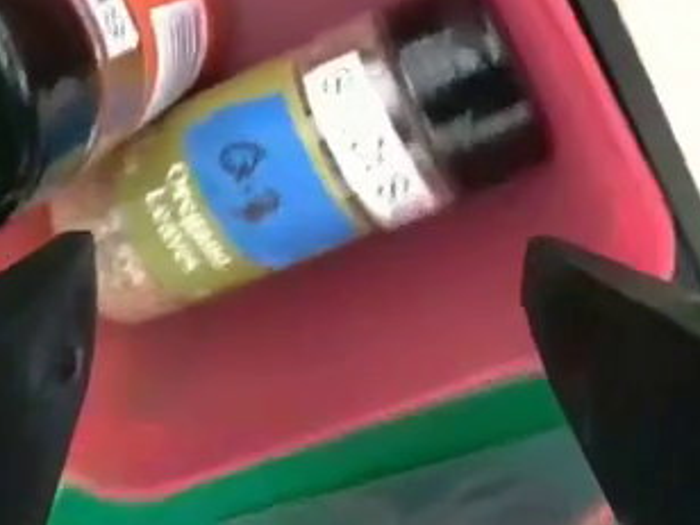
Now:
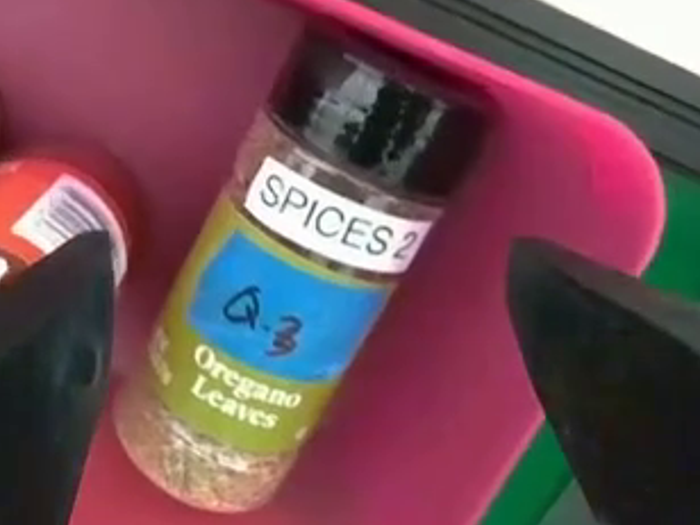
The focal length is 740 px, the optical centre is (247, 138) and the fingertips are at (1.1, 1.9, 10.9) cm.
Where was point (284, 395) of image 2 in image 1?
[217, 251]
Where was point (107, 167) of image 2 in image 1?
out of view
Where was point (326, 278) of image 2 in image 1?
[325, 183]
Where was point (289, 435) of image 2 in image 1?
[193, 287]
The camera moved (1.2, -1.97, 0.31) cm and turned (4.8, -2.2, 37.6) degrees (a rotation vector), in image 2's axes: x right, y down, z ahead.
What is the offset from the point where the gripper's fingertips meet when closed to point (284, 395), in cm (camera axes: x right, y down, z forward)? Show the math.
Same point in image 1: (217, 251)
Lens distortion: small
With the camera's turn undone = (217, 251) rotated by (-4.8, 2.2, -37.6) degrees = (340, 297)
Disparity in y = 297 - 395 = -98 px
Pixels from centre = 297 - 138 = 159 px
Depth = (focal length × move down - pixels from centre × move ahead) / disparity = (740 × (-1.97) - 159 × 0.31) / (-98) = (-1457.8 - 49.29) / (-98) = -1507.09 / (-98) = 15.4 cm
Right of the camera = (x - centre x) × depth / focal length = (284 - 247) × 15.4 / 740 = 0.8 cm
Down from the camera = (y - centre y) × depth / focal length = (395 - 138) × 15.4 / 740 = 5.3 cm
From the fingertips = (right, down, depth) - fingertips = (0.8, 5.3, 15.4) - (1.1, 1.9, 10.9) = (-0.3, 3.4, 4.5) cm
Between the fingers? no
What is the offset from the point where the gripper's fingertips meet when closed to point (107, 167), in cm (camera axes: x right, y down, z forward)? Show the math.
Same point in image 1: out of view, so can't triangulate
Estimated depth ≈ 17.3 cm
Right of the camera = (x - centre x) × depth / focal length = (107 - 247) × 17.3 / 740 = -3.3 cm
Down from the camera = (y - centre y) × depth / focal length = (167 - 138) × 17.3 / 740 = 0.7 cm
From the fingertips = (right, down, depth) - fingertips = (-3.3, 0.7, 17.3) - (1.1, 1.9, 10.9) = (-4.4, -1.2, 6.4) cm
Between the fingers? no
